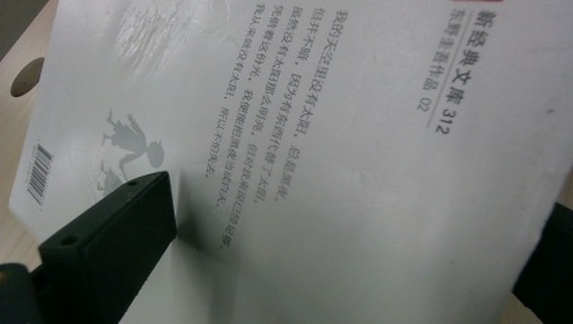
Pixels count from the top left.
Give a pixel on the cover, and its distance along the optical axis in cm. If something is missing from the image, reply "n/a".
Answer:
[325, 135], 7.9 cm
